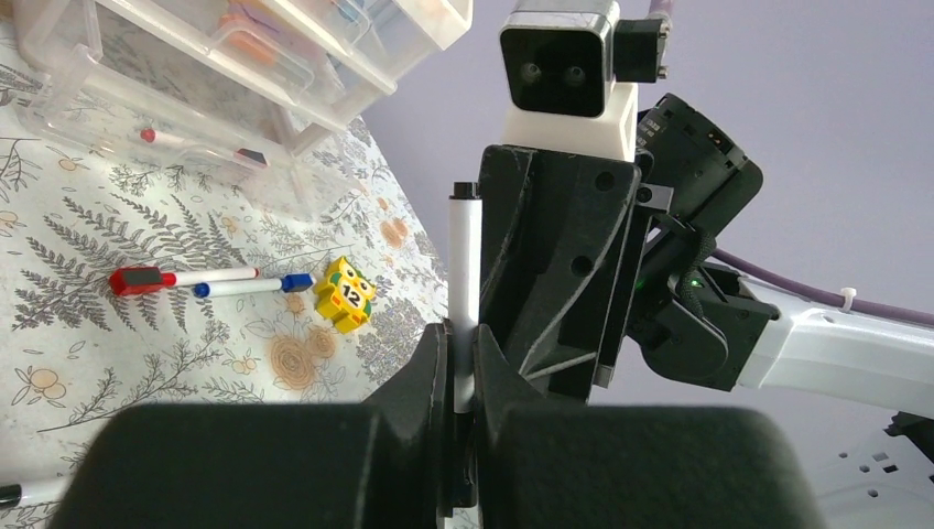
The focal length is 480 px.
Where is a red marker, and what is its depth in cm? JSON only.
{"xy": [134, 281], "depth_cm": 27.0}
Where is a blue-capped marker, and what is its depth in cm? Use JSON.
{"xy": [296, 281], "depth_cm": 38.9}
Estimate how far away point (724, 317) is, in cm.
26.7
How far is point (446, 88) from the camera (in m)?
0.758
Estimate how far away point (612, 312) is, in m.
0.203
